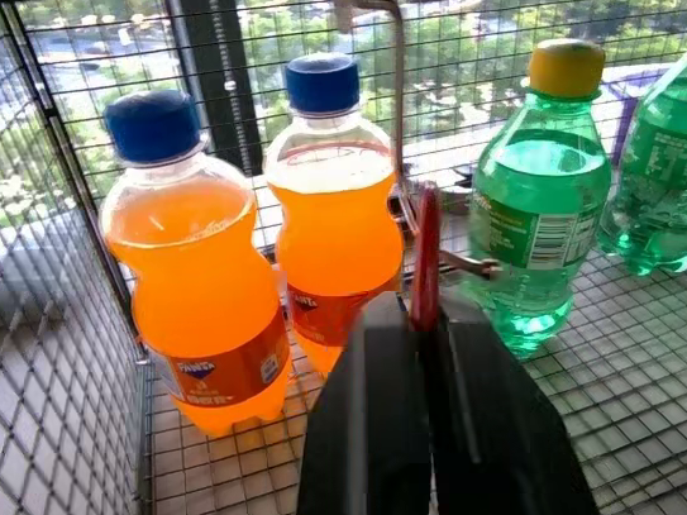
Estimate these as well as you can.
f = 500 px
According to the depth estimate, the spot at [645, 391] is 25 cm from the camera.
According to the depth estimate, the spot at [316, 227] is 21 cm from the camera.
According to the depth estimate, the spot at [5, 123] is 20 cm from the camera.
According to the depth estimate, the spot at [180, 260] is 18 cm from the camera.
